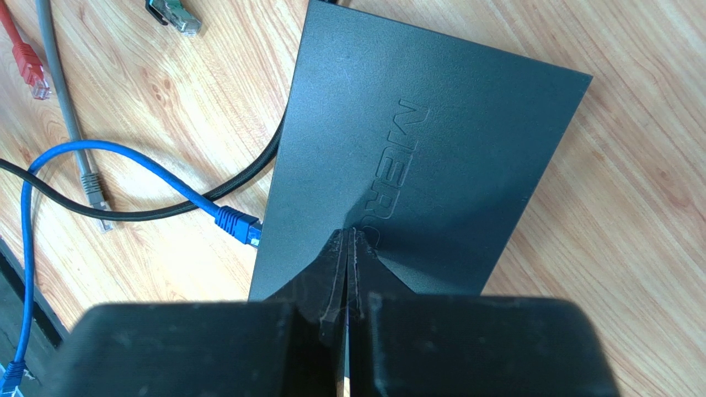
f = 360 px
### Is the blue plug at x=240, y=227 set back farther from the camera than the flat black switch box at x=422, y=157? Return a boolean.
True

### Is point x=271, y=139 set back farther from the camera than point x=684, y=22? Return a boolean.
True

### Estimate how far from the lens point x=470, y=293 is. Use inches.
5.5 inches.

